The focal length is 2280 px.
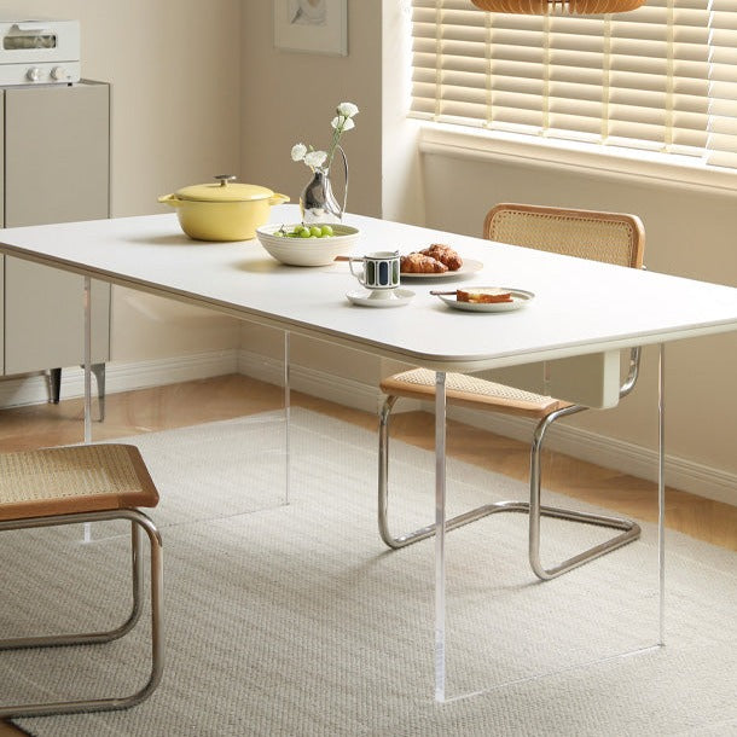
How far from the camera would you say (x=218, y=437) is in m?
6.54

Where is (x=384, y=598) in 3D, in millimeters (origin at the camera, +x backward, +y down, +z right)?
(-5045, 510, 36)

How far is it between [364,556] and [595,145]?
175cm

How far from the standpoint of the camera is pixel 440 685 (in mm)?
4181

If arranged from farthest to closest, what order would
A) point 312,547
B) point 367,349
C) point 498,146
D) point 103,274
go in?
point 498,146 → point 312,547 → point 103,274 → point 367,349

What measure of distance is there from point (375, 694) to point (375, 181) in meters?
3.39

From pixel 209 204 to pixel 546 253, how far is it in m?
0.77

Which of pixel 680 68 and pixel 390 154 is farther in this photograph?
pixel 390 154

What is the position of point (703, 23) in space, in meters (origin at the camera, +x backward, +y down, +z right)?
(-6.04, -0.91, 0.89)

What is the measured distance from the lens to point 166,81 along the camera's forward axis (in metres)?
7.95

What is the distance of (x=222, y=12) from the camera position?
8.11 m

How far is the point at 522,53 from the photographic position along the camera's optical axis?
692 centimetres

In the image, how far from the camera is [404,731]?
4.05 m

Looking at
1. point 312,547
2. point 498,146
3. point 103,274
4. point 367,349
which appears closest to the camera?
point 367,349

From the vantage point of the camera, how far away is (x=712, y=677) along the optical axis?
4430mm

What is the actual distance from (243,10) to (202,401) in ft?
4.73

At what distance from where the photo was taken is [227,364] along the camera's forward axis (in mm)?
8485

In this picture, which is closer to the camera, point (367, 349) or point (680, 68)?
point (367, 349)

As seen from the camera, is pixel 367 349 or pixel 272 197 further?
pixel 272 197

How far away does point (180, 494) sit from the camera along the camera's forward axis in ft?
20.4

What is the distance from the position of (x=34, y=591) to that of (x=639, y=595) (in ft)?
4.45

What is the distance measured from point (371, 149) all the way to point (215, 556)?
2.31 m

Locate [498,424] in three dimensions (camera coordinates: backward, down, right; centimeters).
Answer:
(-721, 18, 41)
